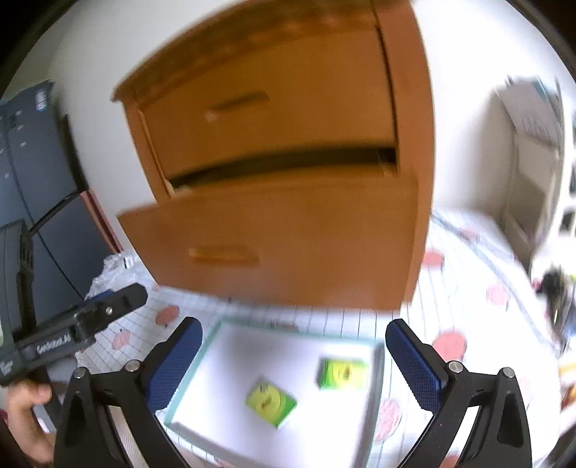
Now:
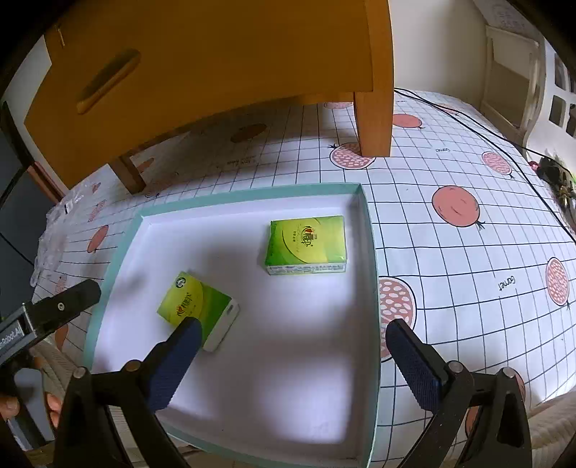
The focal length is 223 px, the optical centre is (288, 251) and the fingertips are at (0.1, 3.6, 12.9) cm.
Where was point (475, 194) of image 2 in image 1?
[467, 335]
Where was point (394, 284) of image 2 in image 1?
[390, 404]
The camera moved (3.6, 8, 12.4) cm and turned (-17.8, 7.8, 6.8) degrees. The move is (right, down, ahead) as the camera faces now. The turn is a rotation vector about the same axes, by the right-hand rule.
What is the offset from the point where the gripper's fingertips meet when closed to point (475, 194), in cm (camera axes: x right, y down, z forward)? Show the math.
Match in image 1: (467, 335)
Lens distortion: too large to triangulate
Depth ≈ 18.4 cm
Right of the camera ≈ 21.8 cm
Down from the camera ≈ -6.7 cm
From the fingertips = (right, down, depth) − fingertips = (21.8, -6.7, 18.4) − (0.1, 3.6, 12.9) = (21.7, -10.3, 5.5) cm
Is that point where the fingertips would close? no
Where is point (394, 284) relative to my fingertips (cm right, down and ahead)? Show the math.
Match in image 1: (390, 404)
Lens distortion: too large to triangulate
Depth ≈ 16.2 cm
Right of the camera ≈ 8.4 cm
Down from the camera ≈ 2.6 cm
From the fingertips = (right, down, depth) − fingertips = (8.4, 2.6, 16.2) − (0.1, 3.6, 12.9) = (8.3, -1.0, 3.3) cm
Is that point where the fingertips would close? no
